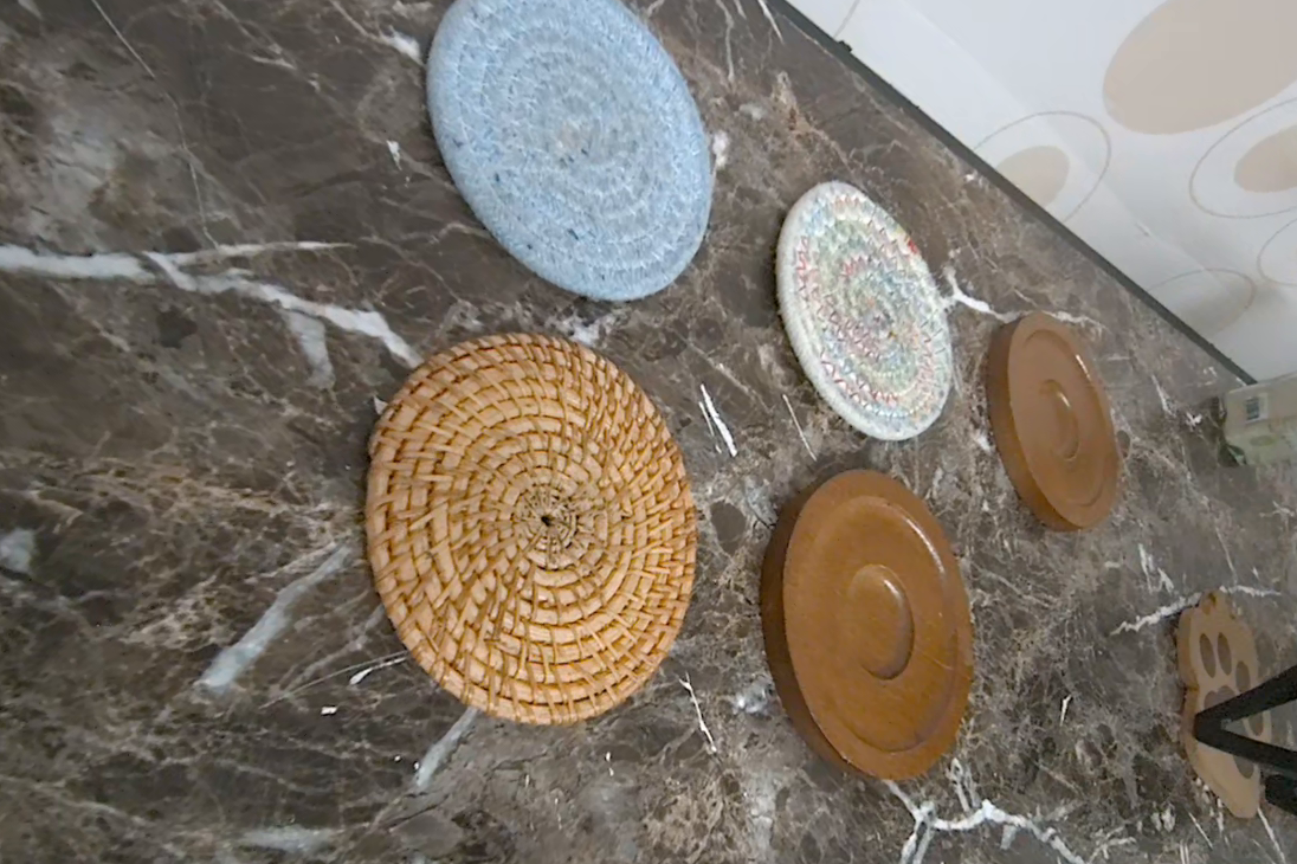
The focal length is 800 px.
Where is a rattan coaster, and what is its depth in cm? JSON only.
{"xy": [531, 527], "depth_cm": 22.6}
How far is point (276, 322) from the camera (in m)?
0.200
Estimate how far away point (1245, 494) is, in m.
0.592
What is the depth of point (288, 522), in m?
0.193
